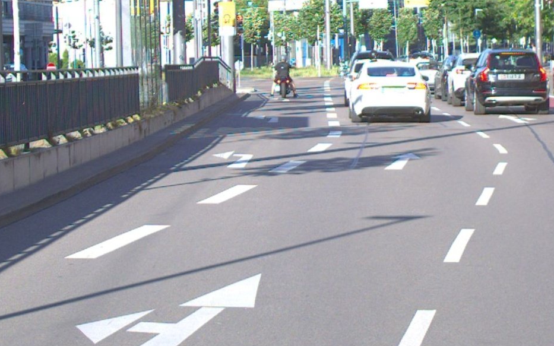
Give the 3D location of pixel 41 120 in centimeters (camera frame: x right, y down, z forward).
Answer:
(-278, -61, 2404)

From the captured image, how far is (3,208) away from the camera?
2072 cm

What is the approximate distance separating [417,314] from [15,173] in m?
9.06

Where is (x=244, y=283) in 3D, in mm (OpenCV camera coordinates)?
(-240, 818, 15139)

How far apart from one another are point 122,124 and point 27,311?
58.9 ft

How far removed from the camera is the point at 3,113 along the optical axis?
21.8 metres

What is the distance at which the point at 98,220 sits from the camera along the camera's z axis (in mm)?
20759

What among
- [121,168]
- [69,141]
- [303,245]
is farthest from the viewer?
[121,168]

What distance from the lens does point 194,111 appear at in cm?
4422

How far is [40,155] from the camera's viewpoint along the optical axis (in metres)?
23.8

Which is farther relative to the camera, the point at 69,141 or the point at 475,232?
the point at 69,141

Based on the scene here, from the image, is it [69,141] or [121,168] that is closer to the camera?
[69,141]

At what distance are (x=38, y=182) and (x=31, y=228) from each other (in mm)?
3419

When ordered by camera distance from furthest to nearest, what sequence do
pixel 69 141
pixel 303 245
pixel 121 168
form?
pixel 121 168 > pixel 69 141 > pixel 303 245

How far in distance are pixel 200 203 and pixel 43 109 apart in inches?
99.8

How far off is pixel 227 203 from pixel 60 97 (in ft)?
11.4

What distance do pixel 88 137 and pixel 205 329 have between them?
15.0 metres

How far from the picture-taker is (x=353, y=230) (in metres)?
19.5

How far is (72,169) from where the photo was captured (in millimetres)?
25331

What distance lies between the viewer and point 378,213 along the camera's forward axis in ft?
70.8

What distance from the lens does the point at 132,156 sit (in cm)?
3072

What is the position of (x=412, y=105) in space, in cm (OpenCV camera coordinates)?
(315, -156, 4730)
